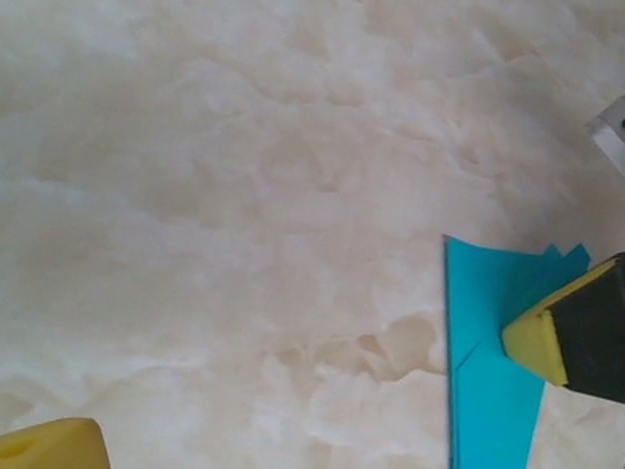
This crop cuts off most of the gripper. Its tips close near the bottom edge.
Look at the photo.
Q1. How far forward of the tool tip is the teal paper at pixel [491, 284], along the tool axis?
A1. 194 millimetres

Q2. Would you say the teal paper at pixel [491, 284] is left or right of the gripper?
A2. right

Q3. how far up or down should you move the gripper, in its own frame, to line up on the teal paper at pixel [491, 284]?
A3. 88 millimetres down

